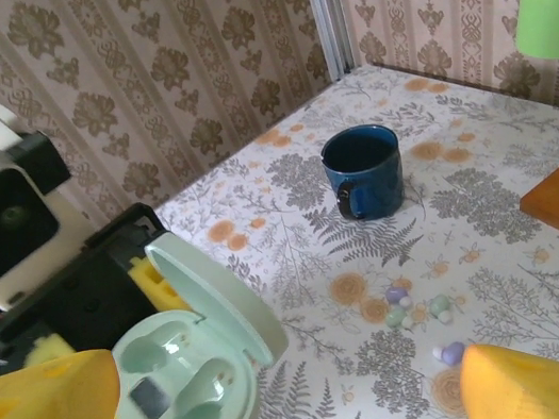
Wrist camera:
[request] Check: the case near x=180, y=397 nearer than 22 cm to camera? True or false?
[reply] True.
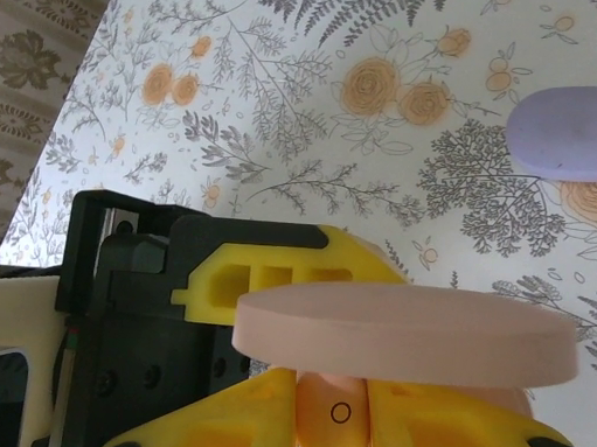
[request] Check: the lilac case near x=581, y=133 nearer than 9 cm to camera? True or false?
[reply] False.
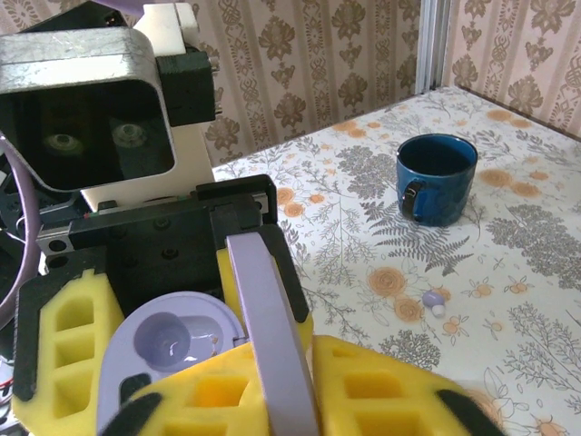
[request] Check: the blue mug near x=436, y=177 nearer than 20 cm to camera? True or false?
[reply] False.
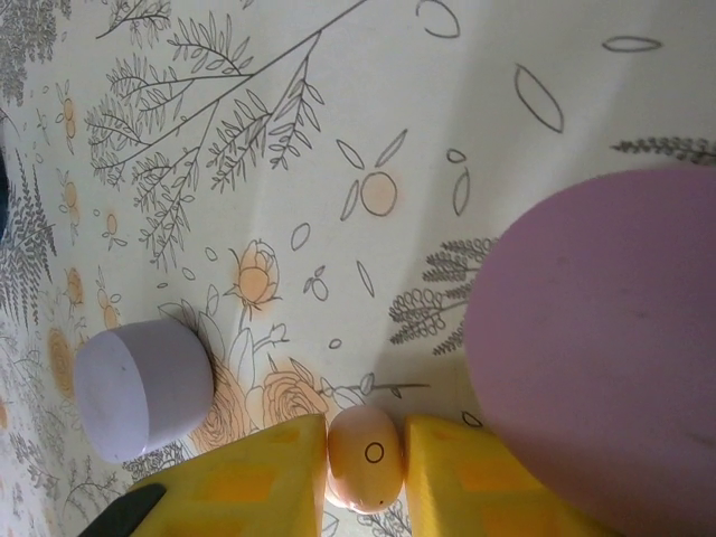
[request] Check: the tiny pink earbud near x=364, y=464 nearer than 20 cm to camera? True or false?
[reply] True.
